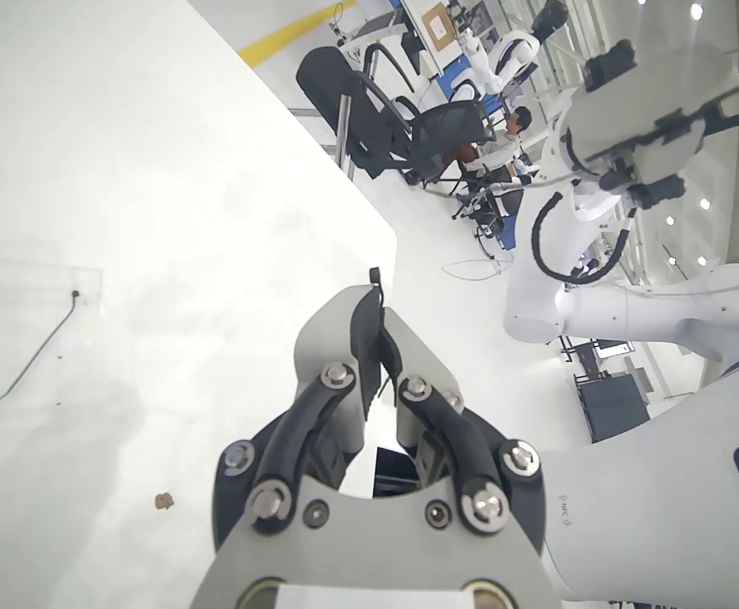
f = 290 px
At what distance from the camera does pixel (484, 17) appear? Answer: 397.4 cm
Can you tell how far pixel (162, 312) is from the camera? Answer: 25.7 cm
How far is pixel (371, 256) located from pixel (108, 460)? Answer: 46.5 cm
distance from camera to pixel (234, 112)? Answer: 40.8 cm
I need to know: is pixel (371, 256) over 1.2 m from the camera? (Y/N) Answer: N
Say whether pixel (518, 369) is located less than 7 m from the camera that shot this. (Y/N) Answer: Y
